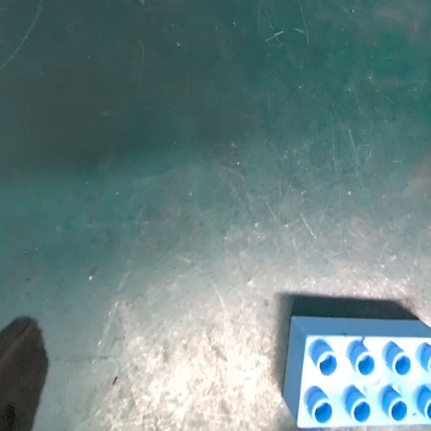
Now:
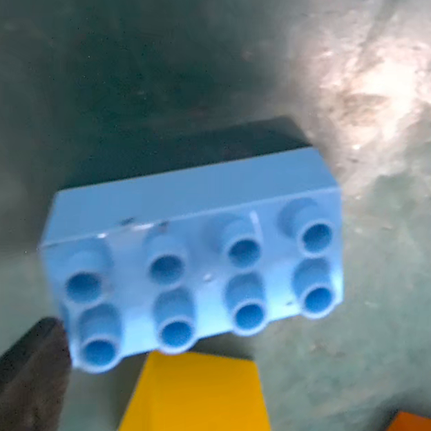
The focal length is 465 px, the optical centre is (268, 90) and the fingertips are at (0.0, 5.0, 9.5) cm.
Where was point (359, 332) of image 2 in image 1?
out of view
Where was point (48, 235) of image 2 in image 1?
[293, 336]
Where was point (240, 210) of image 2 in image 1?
[398, 341]
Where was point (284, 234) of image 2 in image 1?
[420, 360]
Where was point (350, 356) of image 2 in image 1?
out of view
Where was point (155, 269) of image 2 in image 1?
[360, 364]
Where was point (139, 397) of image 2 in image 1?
out of view
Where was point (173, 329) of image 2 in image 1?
[361, 408]
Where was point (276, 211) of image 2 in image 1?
[416, 345]
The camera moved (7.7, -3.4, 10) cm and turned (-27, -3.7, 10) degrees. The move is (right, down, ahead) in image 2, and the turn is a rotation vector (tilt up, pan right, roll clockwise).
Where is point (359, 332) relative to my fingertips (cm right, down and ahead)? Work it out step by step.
In image 1: out of view, so can't triangulate
Estimated depth ≈ 14.2 cm
Right of the camera ≈ 2.8 cm
Down from the camera ≈ 6.9 cm
From the fingertips = (right, down, depth) - fingertips = (2.8, 6.9, 14.2) - (0.0, 5.0, 9.5) = (2.8, 1.9, 4.7) cm
Is that point where the fingertips would close? no
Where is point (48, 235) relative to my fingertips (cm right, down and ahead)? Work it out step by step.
In image 1: (293, 336)
Lens distortion: small
Without the rotation = (293, 336) rotated by (27, 3.7, -10) degrees = (339, 89)
Disparity in x = 339 - 48 = 291 px
Pixels from centre = 339 - 268 = 71 px
Depth = (focal length * move right - pixels from centre * move ahead) / disparity = (465 * 7.7 - 71 * 10) / 291 = (3580.5 - 710) / 291 = 2870.5 / 291 = 9.9 cm
Right of the camera ≈ -4.7 cm
Down from the camera ≈ 2.9 cm
From the fingertips = (right, down, depth) - fingertips = (-4.7, 2.9, 9.9) - (0.0, 5.0, 9.5) = (-4.7, -2.1, 0.4) cm
Is that point where the fingertips would close? maybe
